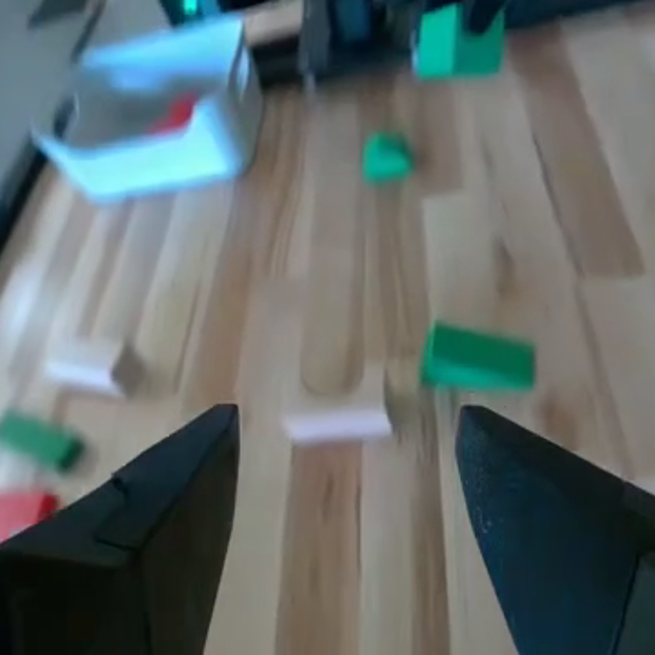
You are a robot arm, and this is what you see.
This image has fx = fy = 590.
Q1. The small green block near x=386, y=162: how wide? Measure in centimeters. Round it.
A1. 4 cm

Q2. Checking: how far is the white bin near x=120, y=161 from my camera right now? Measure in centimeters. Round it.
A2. 53 cm

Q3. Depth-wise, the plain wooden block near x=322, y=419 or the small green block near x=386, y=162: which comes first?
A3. the plain wooden block

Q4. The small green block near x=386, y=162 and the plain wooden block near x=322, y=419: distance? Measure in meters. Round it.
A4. 0.24 m

